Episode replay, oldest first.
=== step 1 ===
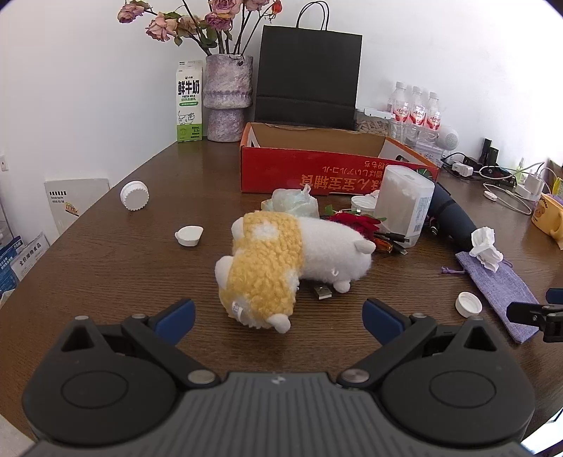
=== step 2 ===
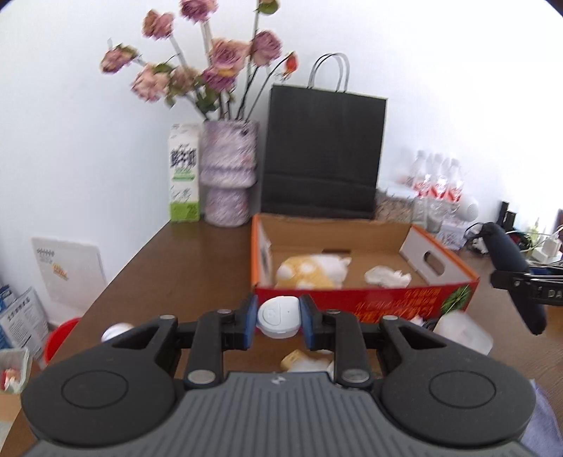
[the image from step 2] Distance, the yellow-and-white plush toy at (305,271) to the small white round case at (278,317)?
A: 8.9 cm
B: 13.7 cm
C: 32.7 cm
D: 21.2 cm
D

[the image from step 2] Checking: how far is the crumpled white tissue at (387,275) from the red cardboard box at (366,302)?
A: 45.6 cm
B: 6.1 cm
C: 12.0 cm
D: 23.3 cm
C

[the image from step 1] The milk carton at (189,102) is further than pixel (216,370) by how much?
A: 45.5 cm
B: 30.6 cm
A

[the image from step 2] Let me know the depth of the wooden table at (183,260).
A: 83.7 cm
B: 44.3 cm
B

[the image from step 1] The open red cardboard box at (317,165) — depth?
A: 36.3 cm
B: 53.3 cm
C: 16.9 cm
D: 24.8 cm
A

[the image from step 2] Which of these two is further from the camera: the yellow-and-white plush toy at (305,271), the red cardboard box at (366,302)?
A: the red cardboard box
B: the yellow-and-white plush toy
B

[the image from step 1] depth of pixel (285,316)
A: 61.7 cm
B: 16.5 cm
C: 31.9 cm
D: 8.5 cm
B

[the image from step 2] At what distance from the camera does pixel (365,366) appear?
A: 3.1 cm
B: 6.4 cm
B

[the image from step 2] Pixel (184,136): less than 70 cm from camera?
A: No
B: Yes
B

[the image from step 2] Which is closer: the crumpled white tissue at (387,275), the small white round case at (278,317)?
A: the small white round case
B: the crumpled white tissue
A

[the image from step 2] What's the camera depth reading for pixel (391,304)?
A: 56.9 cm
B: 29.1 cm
B

